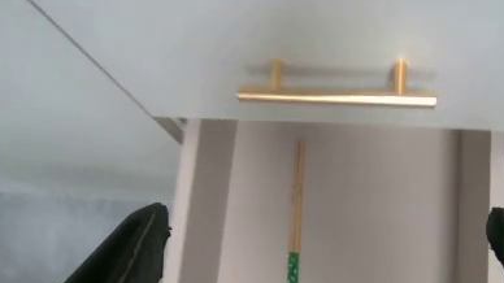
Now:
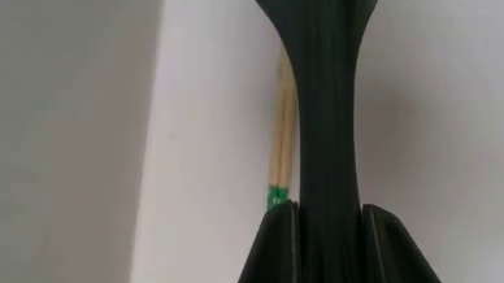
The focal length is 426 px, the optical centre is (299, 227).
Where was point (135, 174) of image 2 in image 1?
[221, 249]
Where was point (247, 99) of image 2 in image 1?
[278, 210]
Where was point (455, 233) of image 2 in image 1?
[384, 271]
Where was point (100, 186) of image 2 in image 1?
[210, 254]
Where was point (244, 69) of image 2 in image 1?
[276, 195]
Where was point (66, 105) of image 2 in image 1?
[205, 218]
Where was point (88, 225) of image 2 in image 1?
[206, 273]
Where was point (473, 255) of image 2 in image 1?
[393, 281]
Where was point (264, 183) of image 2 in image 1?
[288, 251]
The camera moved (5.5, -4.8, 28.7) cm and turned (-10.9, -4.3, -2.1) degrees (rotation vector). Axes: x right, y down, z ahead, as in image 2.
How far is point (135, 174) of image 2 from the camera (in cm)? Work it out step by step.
In image 1: (221, 249)
Lens distortion: small
Corrected for the turn = (221, 249) rotated by (10.9, 4.3, 2.1) degrees = (254, 165)
Disparity in x = 254 - 135 = 119 px
Pixels from centre = 254 - 299 = -45 px
Depth = (focal length * move right - pixels from centre * move ahead) / disparity = (426 * 5.5 - (-45) * 28.7) / 119 = (2343 - (-1291.5)) / 119 = 3634.5 / 119 = 30.5 cm
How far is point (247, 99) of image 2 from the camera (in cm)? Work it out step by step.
In image 1: (278, 210)
Lens distortion: small
Corrected for the turn = (278, 210) rotated by (10.9, 4.3, 2.1) degrees = (312, 127)
Disparity in x = 312 - 247 = 65 px
Pixels from centre = 312 - 299 = 13 px
Depth = (focal length * move right - pixels from centre * move ahead) / disparity = (426 * 5.5 - 13 * 28.7) / 65 = (2343 - 373.1) / 65 = 1969.9 / 65 = 30.3 cm
